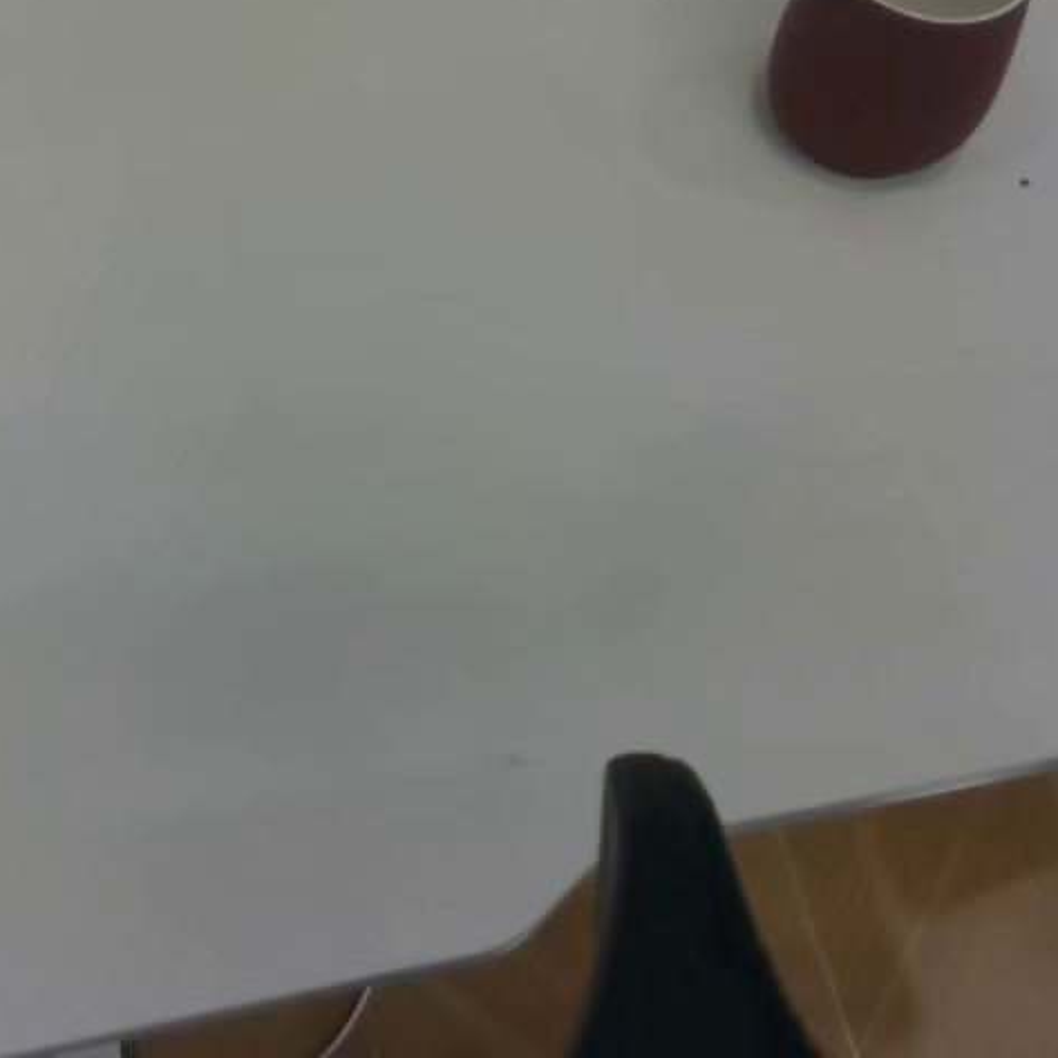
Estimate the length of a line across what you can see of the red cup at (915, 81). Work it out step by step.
Real size ≈ 9.5 cm
Endpoints: (768, 81), (1003, 81)
Apparent size = 1003 − 768 = 235 px
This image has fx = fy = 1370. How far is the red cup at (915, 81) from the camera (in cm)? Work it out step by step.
Distance = focal length × real size ÷ apparent size = 1370 × 9.5 ÷ 235 = 55.4 cm
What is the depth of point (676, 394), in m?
0.552
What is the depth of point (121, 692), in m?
0.497
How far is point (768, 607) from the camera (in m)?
0.512
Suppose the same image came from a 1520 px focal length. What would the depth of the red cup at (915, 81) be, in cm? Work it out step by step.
Distance = focal length × real size ÷ apparent size = 1520 × 9.5 ÷ 235 = 61.4 cm
